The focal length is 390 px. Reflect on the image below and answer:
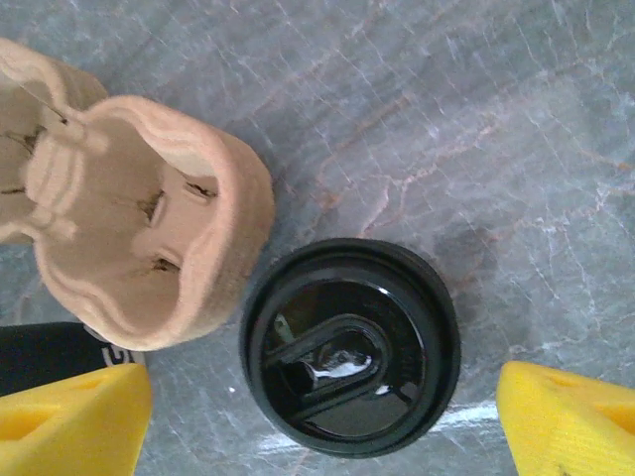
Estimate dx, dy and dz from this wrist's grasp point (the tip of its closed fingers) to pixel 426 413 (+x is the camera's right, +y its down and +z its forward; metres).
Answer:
(0.037, 0.029, 0.045)

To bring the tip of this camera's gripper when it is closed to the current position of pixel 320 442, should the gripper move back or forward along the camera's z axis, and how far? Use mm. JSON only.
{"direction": "forward", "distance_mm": 51}

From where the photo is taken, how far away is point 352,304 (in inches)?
5.61

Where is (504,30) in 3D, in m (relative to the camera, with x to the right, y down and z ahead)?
(0.088, -0.099, 0.185)

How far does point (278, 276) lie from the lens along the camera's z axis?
6.15 inches

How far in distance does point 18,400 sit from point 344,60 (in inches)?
7.92

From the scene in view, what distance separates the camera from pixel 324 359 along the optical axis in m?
0.146

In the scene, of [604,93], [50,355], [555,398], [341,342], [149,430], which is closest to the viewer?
[555,398]

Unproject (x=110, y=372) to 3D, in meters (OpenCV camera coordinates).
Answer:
(-0.046, 0.030, 0.084)

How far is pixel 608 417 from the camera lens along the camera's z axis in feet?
0.231

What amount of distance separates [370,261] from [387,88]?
0.343 feet

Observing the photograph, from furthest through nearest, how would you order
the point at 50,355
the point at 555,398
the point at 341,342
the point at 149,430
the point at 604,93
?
the point at 149,430 → the point at 50,355 → the point at 604,93 → the point at 341,342 → the point at 555,398

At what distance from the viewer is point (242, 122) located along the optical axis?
0.233m

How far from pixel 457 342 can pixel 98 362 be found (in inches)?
7.90

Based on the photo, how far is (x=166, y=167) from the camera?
8.46 inches

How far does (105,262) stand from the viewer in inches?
7.96

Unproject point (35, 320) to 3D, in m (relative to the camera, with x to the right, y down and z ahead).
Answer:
(-0.214, 0.064, 0.287)

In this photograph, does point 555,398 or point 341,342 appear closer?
point 555,398

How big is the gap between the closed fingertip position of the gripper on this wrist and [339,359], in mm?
53

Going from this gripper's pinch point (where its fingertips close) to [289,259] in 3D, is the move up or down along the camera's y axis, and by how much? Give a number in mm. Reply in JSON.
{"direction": "up", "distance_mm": 25}

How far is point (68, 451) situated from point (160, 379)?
0.654 ft

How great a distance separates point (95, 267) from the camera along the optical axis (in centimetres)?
19.5

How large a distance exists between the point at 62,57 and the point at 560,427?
362mm

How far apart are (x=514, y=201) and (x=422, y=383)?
9.8 cm

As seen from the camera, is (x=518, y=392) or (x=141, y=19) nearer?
(x=518, y=392)

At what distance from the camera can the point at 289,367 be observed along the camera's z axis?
0.147 m

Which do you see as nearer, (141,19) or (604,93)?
(604,93)
